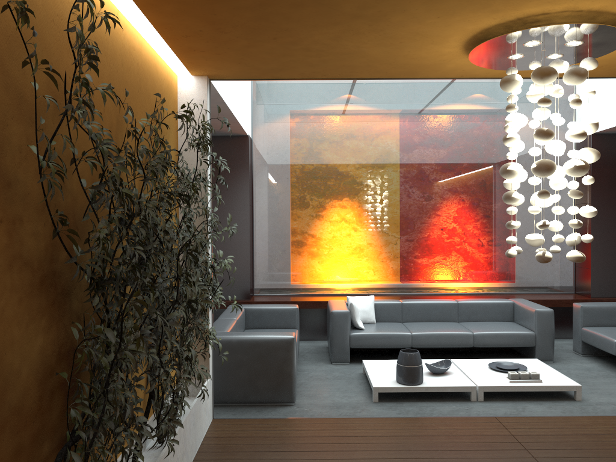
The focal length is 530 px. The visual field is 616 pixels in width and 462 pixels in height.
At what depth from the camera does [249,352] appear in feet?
16.5

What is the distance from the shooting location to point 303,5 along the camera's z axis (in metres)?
3.07

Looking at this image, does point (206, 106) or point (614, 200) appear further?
point (614, 200)

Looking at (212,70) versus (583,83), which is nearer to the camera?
(212,70)

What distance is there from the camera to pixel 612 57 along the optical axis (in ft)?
13.5

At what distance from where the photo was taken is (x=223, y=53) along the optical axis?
3959 millimetres

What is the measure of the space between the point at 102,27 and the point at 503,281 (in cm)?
705

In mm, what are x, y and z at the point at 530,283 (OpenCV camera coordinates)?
(3452, 815, 8263)

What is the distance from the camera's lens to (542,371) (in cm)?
564

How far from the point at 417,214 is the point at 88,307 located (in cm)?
627

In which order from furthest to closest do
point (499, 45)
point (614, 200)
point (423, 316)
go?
1. point (614, 200)
2. point (423, 316)
3. point (499, 45)

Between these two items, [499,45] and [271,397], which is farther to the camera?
[271,397]

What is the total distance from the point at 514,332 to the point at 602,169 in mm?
3035

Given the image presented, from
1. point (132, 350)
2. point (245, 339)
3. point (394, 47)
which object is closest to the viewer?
point (132, 350)

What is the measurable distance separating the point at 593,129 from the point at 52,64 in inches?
129

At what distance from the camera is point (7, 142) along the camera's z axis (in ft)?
6.40

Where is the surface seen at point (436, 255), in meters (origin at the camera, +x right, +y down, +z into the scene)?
(1.99, 0.38, 8.26)

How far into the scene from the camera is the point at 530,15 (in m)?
3.26

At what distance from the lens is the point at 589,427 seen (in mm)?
4471

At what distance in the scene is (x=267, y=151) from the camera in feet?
26.9

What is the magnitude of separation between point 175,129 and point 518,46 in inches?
106

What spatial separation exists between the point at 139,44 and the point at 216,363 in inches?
115

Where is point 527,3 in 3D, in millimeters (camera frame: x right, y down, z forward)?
(1260, -1309, 3066)
